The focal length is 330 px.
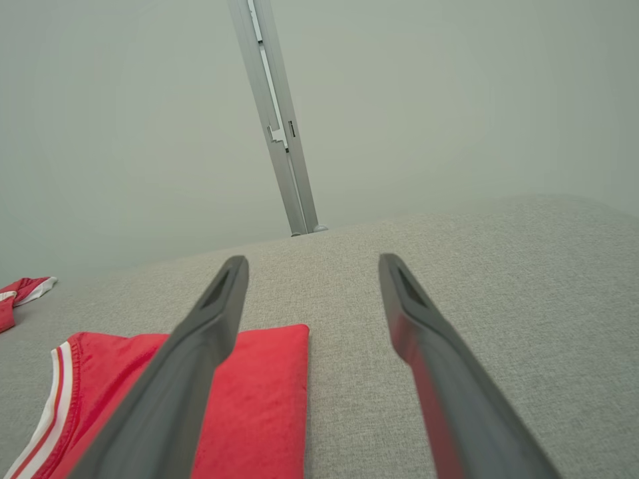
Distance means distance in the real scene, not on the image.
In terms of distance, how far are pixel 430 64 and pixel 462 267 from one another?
41.7 cm

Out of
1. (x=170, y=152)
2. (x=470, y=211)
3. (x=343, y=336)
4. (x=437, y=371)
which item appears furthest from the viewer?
(x=170, y=152)

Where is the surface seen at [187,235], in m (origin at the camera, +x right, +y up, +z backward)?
(-0.320, 0.010, -0.775)

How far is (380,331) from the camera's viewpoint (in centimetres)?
28.7

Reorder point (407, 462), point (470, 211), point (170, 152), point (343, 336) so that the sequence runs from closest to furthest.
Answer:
point (407, 462) < point (343, 336) < point (470, 211) < point (170, 152)

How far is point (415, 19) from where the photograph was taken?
21.50 inches

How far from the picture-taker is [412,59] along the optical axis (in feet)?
1.911

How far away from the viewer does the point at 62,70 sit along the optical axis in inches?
22.97

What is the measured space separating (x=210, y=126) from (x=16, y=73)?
1.288ft

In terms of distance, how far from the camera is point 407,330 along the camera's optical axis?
8.6 cm

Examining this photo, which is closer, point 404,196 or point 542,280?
point 542,280

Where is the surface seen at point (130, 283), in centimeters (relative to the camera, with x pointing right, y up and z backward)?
(-27.6, -6.4, -46.3)

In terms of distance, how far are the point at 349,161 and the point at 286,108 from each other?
0.166 m

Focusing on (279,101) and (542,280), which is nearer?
(542,280)

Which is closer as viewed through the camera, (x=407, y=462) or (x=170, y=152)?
(x=407, y=462)

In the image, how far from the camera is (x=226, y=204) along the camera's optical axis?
735mm

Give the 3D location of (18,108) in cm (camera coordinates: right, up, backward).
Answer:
(-62.4, 27.4, -62.1)

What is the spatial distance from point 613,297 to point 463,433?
1.016 feet

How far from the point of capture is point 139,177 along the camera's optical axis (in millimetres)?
700

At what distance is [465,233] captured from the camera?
0.411 meters

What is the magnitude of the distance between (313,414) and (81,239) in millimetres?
824

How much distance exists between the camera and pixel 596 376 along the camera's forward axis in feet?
0.729

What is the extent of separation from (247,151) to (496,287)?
52.8 cm
